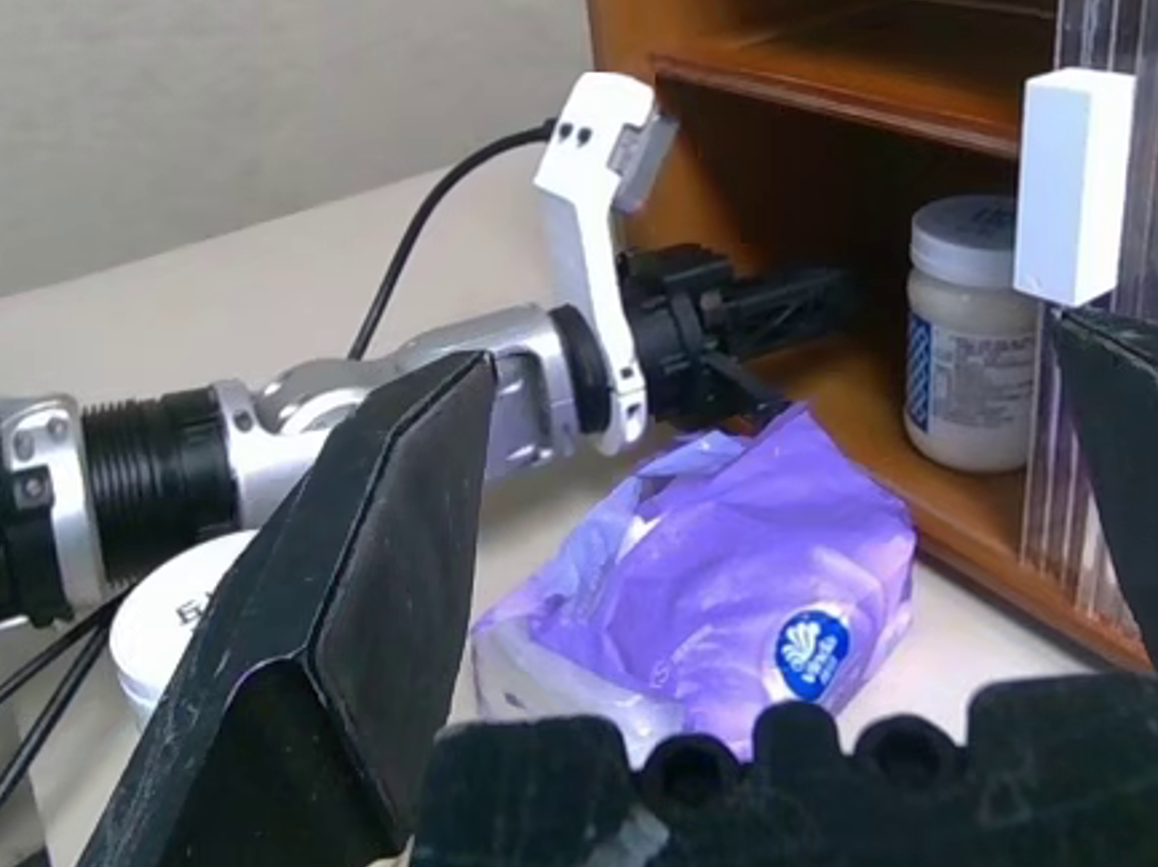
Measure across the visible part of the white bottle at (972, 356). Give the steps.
Real span ≈ 10.2 cm
Edge pixels: (972, 196), (972, 472)
Span in the image = 472 − 196 = 276 px
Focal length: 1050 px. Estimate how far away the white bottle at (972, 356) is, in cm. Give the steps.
Depth = focal length × real span / span in the image = 1050 × 10.2 / 276 = 38.8 cm
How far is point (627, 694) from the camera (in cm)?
27.0
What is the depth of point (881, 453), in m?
0.402
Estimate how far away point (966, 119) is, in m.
0.316
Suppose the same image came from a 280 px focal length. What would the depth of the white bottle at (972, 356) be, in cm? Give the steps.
Depth = focal length × real span / span in the image = 280 × 10.2 / 276 = 10.3 cm
